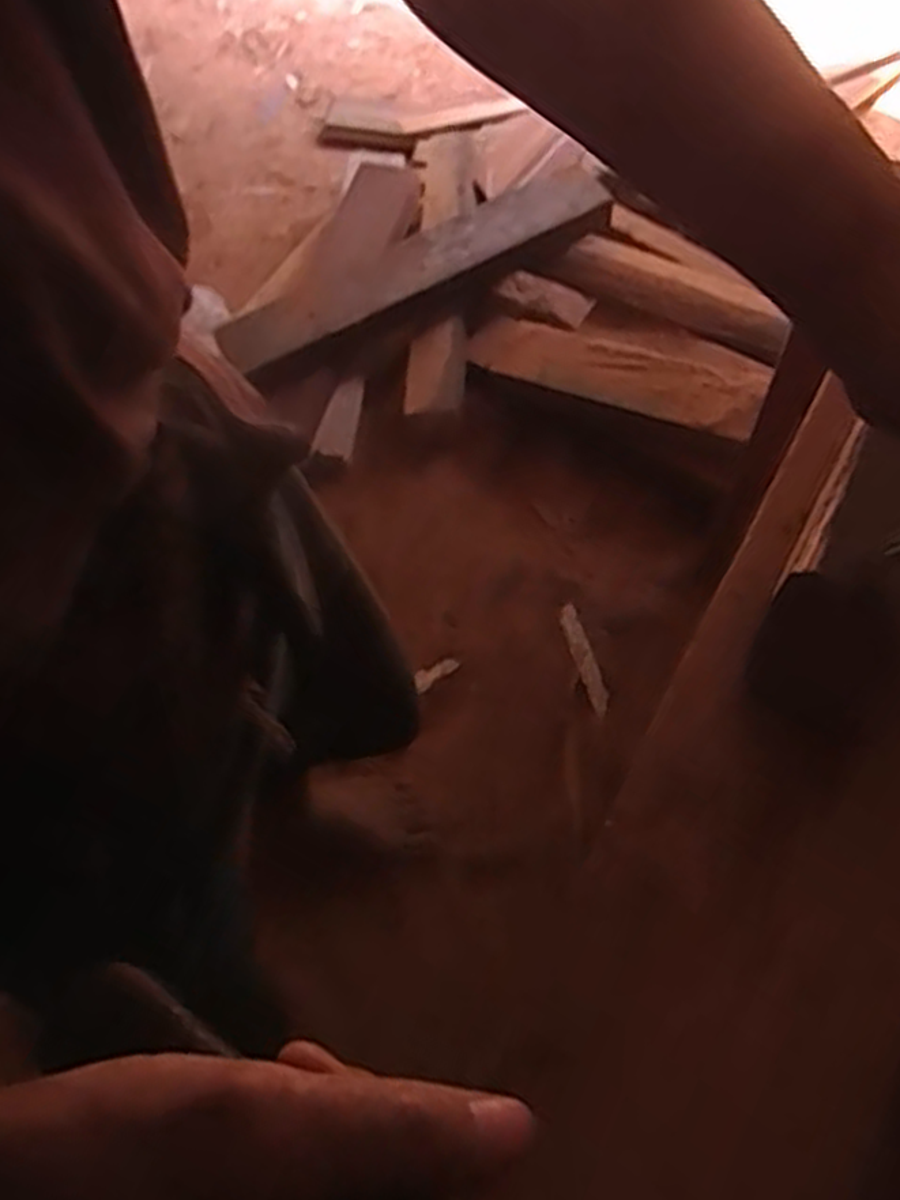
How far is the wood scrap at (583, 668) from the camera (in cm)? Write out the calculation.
Edge pixels: (565, 603), (603, 716)
True size ≈ 16.7 cm
Apparent size = √((603 − 565)² + (716 − 603)²) = 119 px
Focal length ≈ 940 px
Distance = focal length × true size / apparent size = 940 × 16.7 / 119 = 131.9 cm
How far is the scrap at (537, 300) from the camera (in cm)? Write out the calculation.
Edge pixels: (495, 286), (587, 317)
True size ≈ 17.4 cm
Apparent size = √((587 − 495)² + (317 − 286)²) = 97 px
Distance = focal length × true size / apparent size = 940 × 17.4 / 97 = 168.6 cm
